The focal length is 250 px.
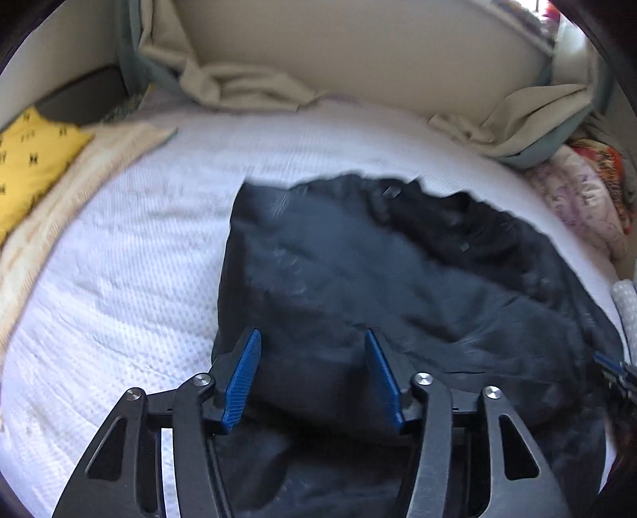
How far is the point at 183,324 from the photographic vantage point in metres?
0.191

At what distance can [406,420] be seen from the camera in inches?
2.40

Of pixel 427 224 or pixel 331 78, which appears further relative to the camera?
pixel 331 78

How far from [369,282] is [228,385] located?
0.114 m

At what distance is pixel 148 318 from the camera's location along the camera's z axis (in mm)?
188

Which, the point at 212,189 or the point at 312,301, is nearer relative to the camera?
the point at 312,301

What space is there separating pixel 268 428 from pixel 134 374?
0.126 meters

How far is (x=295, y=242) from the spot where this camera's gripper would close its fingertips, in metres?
0.062

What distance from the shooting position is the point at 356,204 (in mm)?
246

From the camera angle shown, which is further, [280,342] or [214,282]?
[214,282]

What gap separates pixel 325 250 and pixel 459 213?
251mm

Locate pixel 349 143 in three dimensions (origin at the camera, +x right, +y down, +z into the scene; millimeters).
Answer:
(72, -236, 406)

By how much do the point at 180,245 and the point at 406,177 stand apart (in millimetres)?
346

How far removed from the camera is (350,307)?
0.142 metres

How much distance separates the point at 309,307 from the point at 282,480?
106mm

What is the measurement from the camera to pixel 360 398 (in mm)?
111

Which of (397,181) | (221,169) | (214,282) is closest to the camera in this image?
(214,282)

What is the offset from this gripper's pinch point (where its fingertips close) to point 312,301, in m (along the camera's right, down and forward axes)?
(0.001, -0.018, 0.004)

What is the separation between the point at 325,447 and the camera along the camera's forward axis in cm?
11.9

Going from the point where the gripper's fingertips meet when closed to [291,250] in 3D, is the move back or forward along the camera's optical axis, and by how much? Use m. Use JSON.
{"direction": "forward", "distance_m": 0.025}

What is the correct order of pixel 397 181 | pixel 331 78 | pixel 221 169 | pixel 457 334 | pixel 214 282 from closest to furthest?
pixel 457 334 < pixel 214 282 < pixel 397 181 < pixel 221 169 < pixel 331 78

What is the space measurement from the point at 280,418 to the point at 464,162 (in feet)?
2.014

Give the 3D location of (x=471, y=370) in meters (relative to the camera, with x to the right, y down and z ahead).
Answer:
(0.114, 0.070, 0.136)

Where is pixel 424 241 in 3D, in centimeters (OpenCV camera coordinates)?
(11.7, -3.0, 23.2)

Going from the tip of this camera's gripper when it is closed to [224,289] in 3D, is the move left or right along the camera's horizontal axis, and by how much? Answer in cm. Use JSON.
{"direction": "left", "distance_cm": 5.5}

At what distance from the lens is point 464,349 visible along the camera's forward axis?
0.485 feet

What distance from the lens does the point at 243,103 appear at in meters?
0.468
